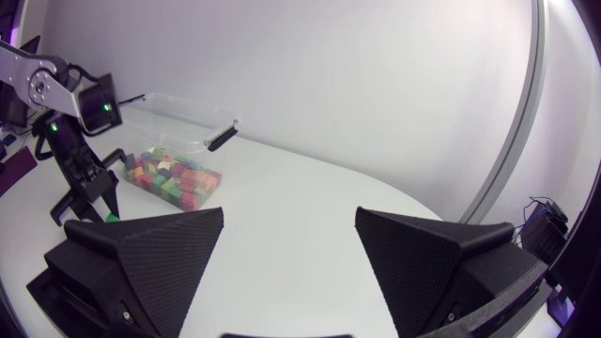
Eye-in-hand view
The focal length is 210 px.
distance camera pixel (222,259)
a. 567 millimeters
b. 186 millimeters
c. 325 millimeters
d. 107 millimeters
c

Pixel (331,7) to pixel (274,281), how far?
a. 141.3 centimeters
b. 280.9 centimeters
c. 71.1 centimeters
c

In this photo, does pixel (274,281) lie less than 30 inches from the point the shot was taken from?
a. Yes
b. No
a

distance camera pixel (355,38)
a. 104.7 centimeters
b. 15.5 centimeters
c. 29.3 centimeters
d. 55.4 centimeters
d

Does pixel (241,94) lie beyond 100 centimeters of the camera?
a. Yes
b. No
b

